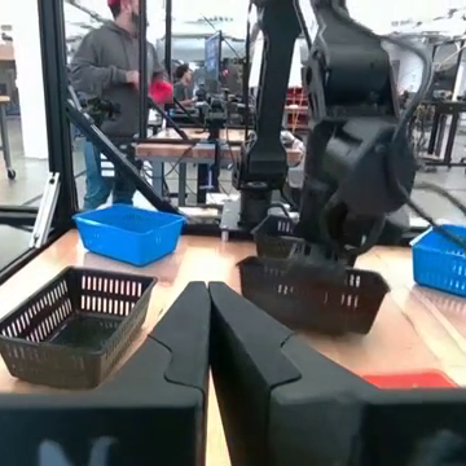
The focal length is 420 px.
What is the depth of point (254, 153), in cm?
70.8
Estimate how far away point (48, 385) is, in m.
0.38
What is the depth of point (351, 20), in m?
0.41
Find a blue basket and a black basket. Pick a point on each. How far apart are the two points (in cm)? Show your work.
Blue basket: at (128, 233), depth ≈ 63.5 cm
Black basket: at (93, 303), depth ≈ 51.0 cm
Offset in the image plane ≈ 9.0 cm
Depth offset = 63.5 - 51.0 = 12.5 cm
Distance = sqrt(offset in the image plane^2 + depth offset^2) = sqrt(9.0^2 + 12.5^2) = 15.4 cm
